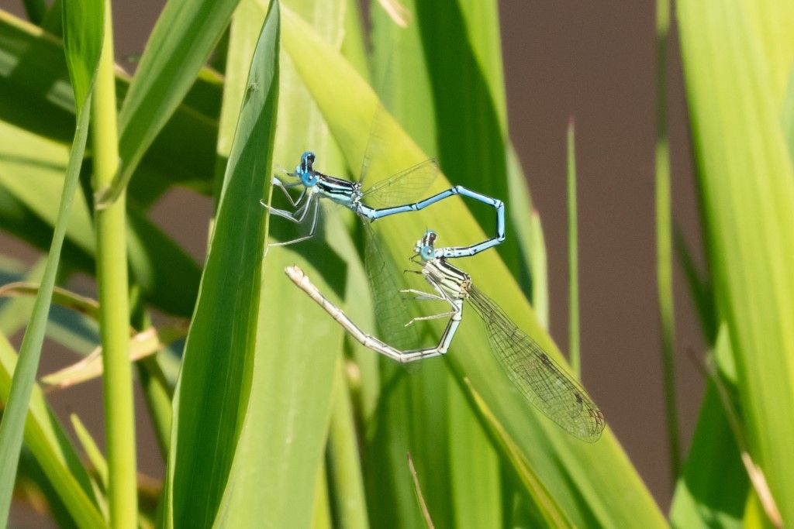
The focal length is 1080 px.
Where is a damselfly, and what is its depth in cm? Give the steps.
Location: (499, 335)
Edges: (290, 266), (602, 414)
Span in the image = √((602 - 290)² + (414 - 266)²) = 345 px
Real span ≈ 3.8 cm
Distance from the camera = focal length × real span / span in the image = 1080 × 3.8 / 345 = 11.9 cm
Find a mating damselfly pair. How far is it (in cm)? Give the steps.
Location: (441, 283)
Edges: (298, 163), (601, 432)
Span in the image = √((601 - 298)² + (432 - 163)²) = 405 px
Real span ≈ 4.4 cm
Distance from the camera = focal length × real span / span in the image = 1080 × 4.4 / 405 = 11.7 cm
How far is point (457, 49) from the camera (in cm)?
12.5
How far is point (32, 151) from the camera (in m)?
0.127
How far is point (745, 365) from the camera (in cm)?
11.3
